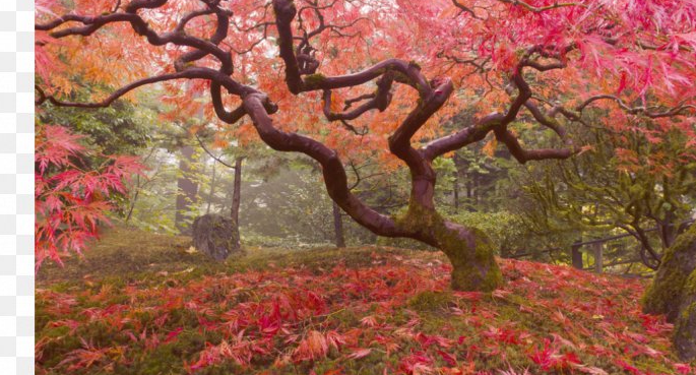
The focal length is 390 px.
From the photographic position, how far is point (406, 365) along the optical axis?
2.02 m

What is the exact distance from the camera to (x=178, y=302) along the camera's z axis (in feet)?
10.4

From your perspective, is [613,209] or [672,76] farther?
[613,209]

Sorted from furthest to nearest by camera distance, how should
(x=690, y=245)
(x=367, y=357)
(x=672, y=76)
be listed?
(x=690, y=245), (x=367, y=357), (x=672, y=76)

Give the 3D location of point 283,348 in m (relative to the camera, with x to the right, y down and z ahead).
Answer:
(-0.39, 0.98, 2.42)

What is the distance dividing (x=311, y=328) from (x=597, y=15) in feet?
8.41

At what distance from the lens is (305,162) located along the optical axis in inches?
289

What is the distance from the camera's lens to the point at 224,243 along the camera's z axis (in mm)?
6884

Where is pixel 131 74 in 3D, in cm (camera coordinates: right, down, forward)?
(-236, -123, 449)

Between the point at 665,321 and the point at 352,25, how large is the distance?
443cm

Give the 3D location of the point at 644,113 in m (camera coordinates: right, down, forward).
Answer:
(3.33, -0.83, 4.25)

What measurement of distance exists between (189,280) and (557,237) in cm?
596

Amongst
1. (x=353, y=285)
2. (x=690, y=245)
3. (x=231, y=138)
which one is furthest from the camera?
(x=231, y=138)

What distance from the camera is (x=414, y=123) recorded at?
3.41 metres

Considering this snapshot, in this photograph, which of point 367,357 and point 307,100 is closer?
point 367,357

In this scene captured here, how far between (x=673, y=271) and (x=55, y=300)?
493 cm

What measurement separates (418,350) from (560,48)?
217 centimetres

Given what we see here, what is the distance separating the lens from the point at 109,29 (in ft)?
17.0

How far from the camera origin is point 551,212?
6.01 meters

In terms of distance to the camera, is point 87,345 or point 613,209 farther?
point 613,209

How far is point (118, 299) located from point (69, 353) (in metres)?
1.05

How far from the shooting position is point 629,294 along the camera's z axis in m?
3.84

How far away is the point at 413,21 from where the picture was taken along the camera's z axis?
14.8 feet
